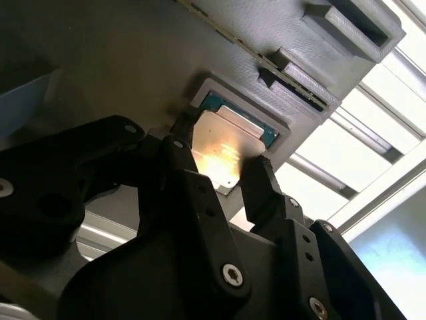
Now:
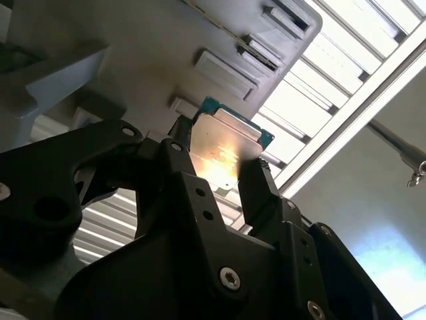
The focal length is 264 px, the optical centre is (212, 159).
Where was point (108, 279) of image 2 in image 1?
on the gripper
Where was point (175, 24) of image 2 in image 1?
[159, 35]
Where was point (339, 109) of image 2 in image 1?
[403, 154]
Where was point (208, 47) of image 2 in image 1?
[213, 69]
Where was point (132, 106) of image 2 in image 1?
hidden
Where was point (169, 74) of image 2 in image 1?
[152, 111]
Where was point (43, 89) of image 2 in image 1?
out of view
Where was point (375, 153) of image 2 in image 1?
hidden
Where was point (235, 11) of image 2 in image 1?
[258, 13]
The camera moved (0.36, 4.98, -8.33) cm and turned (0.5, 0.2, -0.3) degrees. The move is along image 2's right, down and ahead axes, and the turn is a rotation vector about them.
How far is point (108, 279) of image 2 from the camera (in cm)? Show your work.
Same point in image 1: it moves with the camera, so can't triangulate
Estimated depth ≈ 5.8 cm
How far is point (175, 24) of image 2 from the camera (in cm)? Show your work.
Same point in image 1: (159, 35)
Lens distortion: small
Corrected for the turn = (159, 35) rotated by (-0.5, -0.2, 0.3) degrees = (159, 37)
Parallax in x = 159 - 175 = -16 px
Pixels from centre = 159 - 212 = -53 px
Depth = (focal length · move right - pixels from centre · move ahead) / parallax = (264 · 0.36 - (-53) · (-8.33)) / (-16) = (95.04 - 441.49) / (-16) = -346.45 / (-16) = 21.7 cm
